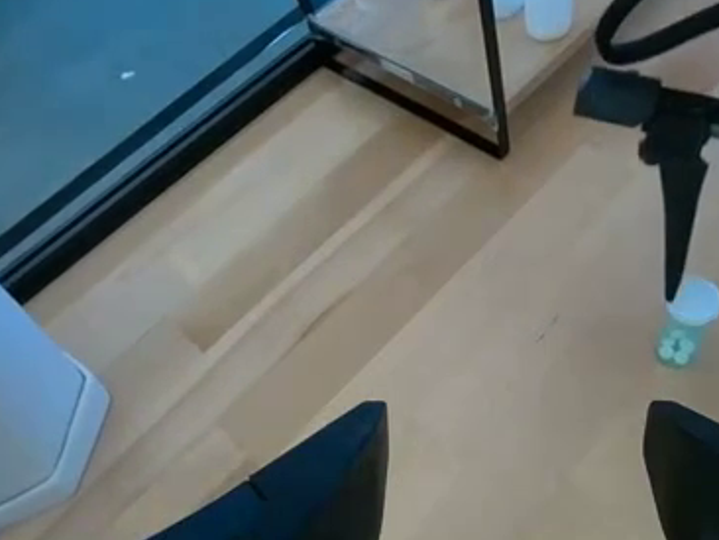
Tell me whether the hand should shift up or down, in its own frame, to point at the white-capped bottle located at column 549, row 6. up
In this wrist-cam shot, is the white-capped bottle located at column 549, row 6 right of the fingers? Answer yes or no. yes
